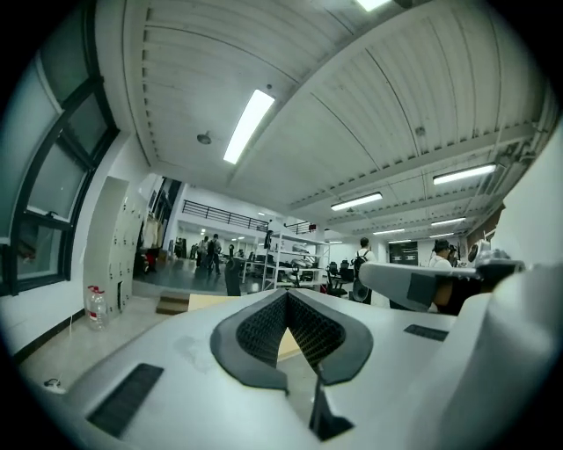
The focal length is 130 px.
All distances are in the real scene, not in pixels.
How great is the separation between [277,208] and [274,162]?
1.629 m

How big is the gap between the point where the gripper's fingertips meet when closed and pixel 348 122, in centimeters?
186.8

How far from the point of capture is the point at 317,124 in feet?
4.480

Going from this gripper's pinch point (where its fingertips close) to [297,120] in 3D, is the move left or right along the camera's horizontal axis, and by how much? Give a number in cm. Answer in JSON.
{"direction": "right", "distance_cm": 15.7}

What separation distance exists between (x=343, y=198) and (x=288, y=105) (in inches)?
96.53

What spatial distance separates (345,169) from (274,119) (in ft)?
4.805

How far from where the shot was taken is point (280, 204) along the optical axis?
12.051 ft

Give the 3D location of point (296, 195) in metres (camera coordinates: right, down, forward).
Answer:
(0.317, -0.724, 3.227)

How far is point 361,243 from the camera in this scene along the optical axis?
2540 millimetres

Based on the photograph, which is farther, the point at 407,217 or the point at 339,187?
the point at 407,217

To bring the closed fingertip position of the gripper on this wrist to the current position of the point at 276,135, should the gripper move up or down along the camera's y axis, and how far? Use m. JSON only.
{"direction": "up", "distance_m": 1.266}

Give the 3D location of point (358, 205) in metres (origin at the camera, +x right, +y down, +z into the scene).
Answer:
(2.003, -0.530, 3.297)

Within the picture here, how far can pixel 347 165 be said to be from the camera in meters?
1.986

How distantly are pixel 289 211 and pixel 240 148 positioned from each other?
2538 millimetres

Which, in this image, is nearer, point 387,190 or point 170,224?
point 387,190

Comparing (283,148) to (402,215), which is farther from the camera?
(402,215)

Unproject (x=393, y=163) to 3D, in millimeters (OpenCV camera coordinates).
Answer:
(1777, -992, 1688)

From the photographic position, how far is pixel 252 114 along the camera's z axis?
1.010 m

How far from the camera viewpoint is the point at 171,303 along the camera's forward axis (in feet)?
5.824

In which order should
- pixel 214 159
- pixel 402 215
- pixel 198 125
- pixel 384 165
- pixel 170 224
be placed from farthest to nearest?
1. pixel 170 224
2. pixel 402 215
3. pixel 214 159
4. pixel 384 165
5. pixel 198 125

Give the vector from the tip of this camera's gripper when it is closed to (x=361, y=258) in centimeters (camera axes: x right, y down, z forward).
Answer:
(143.6, 58.7, 214.7)

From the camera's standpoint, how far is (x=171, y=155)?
1.908 metres

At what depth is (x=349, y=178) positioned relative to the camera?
2304mm

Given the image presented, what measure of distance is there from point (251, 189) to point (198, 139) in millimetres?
1928

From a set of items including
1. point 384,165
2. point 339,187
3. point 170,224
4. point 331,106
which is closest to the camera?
point 331,106

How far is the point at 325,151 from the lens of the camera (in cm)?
178.2

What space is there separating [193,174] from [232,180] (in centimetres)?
94.1
